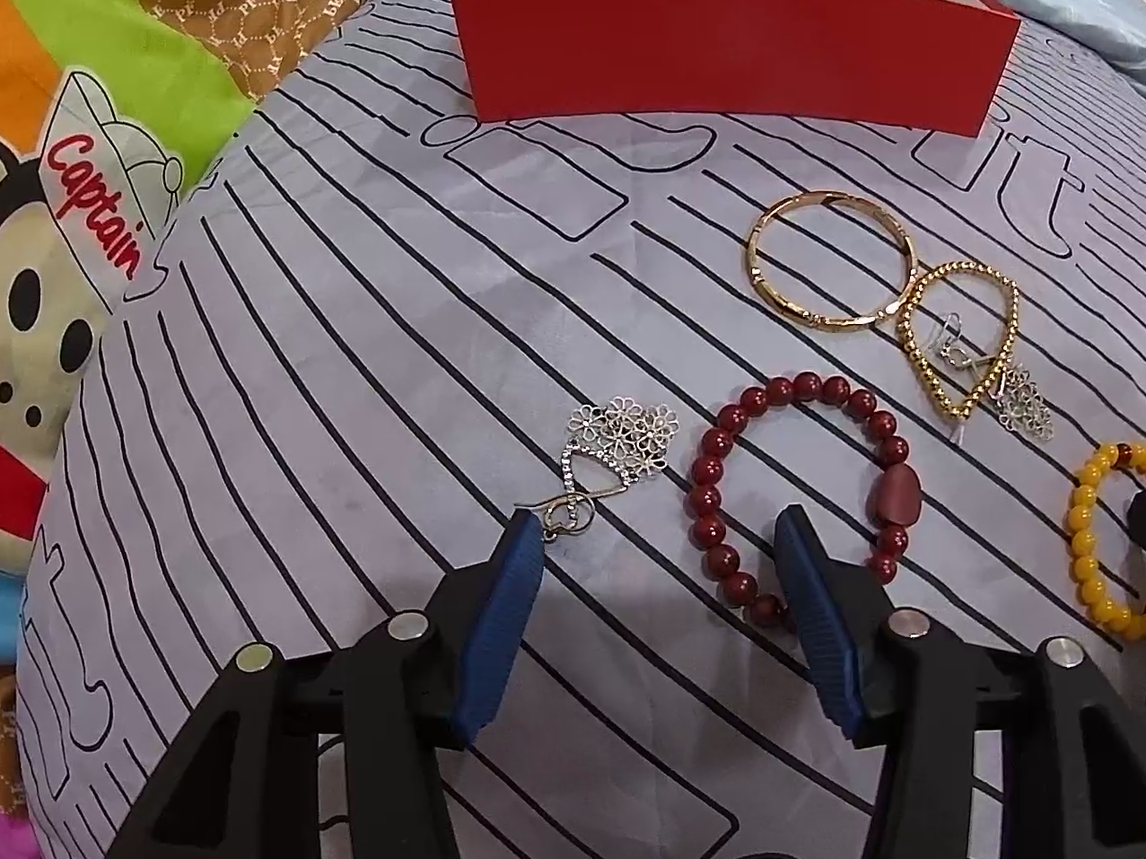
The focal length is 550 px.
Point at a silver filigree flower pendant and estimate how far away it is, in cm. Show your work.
Pixel: (623, 433)
Edges: (580, 533), (634, 400)
Span in pixels = sqrt((634 - 580)**2 + (533 - 400)**2) = 144 px
Real span ~ 3.7 cm
Distance from the camera = focal length * real span / span in pixels = 550 * 3.7 / 144 = 14.1 cm
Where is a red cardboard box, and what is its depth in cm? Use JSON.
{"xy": [726, 51], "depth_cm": 18.3}
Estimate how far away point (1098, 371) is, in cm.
14.8
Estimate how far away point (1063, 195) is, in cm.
19.5
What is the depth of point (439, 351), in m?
0.15
